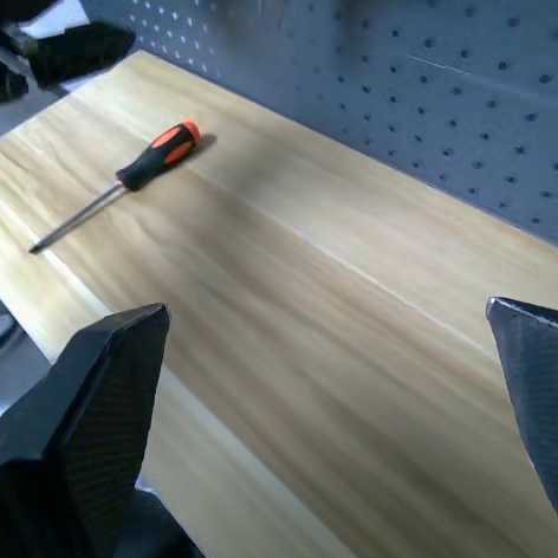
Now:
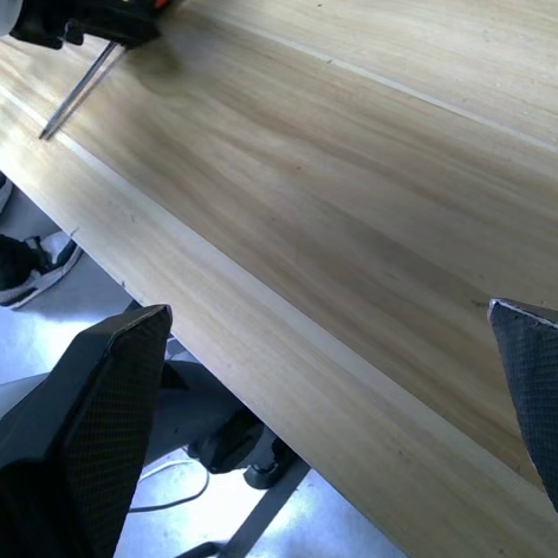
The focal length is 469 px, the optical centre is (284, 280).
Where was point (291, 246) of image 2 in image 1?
[260, 402]
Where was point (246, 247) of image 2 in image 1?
[219, 396]
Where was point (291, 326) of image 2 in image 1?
[253, 480]
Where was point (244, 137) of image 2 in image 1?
[227, 293]
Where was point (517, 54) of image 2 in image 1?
[458, 267]
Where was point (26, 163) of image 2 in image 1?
[11, 274]
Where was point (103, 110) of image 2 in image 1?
[99, 242]
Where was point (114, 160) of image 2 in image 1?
[102, 290]
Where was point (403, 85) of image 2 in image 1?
[368, 274]
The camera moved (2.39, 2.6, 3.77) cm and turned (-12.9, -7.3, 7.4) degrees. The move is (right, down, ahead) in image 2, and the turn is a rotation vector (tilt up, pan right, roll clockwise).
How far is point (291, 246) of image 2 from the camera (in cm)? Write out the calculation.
Match in image 1: (260, 402)
Lens distortion: small
Corrected for the turn = (260, 402) rotated by (12.9, 7.3, -7.4) degrees = (329, 292)
Disparity in y = 292 - 246 = 46 px
Pixels from centre = 292 - 280 = 12 px
Depth = (focal length * move down - pixels from centre * move ahead) / disparity = (469 * 2.6 - 12 * 3.77) / 46 = (1219.4 - 45.24) / 46 = 1174.16 / 46 = 25.5 cm
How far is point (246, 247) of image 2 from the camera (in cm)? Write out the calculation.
Match in image 1: (219, 396)
Lens distortion: small
Corrected for the turn = (219, 396) rotated by (12.9, 7.3, -7.4) degrees = (288, 291)
Disparity in y = 291 - 247 = 44 px
Pixels from centre = 291 - 280 = 11 px
Depth = (focal length * move down - pixels from centre * move ahead) / disparity = (469 * 2.6 - 11 * 3.77) / 44 = (1219.4 - 41.47) / 44 = 1177.93 / 44 = 26.8 cm
